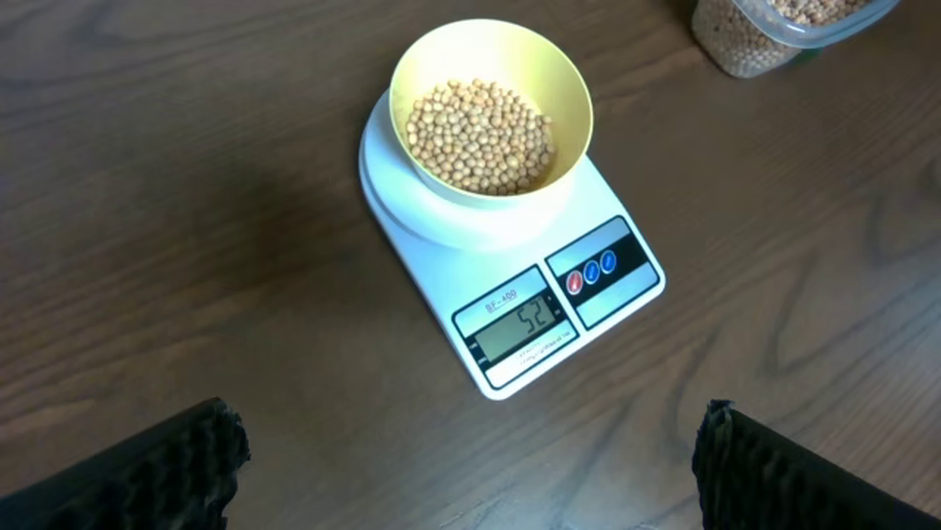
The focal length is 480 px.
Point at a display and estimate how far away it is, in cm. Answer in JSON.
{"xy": [521, 324], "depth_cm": 30.6}
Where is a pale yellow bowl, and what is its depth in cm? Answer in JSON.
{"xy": [488, 50], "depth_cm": 30.4}
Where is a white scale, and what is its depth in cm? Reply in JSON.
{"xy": [534, 277], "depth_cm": 31.3}
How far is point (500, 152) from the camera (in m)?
0.307
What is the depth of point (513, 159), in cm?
30.5
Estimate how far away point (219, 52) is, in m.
0.357
